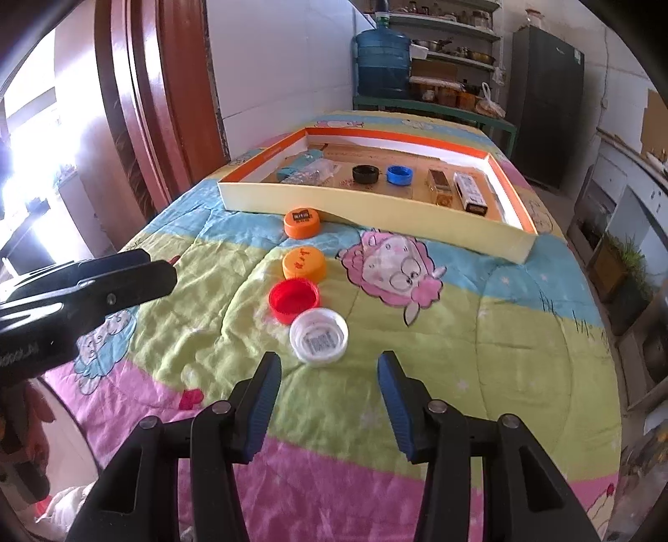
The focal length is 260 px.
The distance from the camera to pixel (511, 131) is 80.6 cm.
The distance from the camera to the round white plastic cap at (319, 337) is 13.8 cm.
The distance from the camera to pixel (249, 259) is 19.4 cm.
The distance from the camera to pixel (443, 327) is 14.5 cm.
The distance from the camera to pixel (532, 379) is 11.4 cm.
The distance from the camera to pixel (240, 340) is 14.4 cm.
